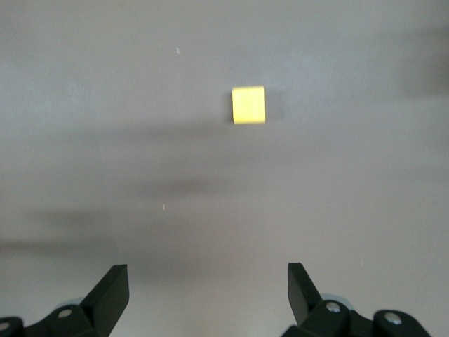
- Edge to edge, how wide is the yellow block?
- approximately 4.8cm
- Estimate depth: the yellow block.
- approximately 41.1cm
